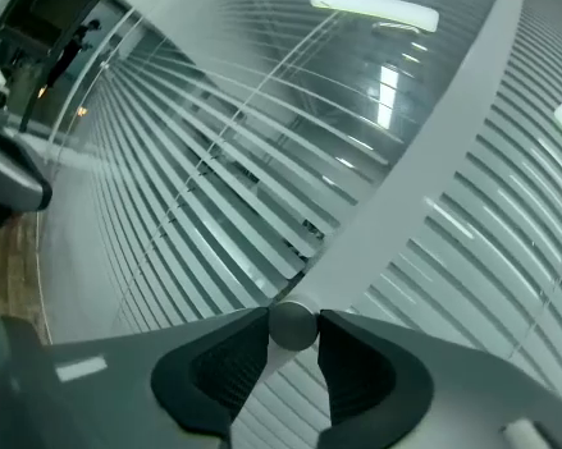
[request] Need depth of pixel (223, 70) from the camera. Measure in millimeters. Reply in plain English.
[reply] Its depth is about 215 millimetres.
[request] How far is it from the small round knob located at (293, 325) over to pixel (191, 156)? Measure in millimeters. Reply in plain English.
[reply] Straight line: 213 millimetres.
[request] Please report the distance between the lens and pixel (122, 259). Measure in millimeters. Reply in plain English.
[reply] Maybe 248 millimetres.
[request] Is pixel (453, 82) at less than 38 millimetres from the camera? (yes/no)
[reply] No.
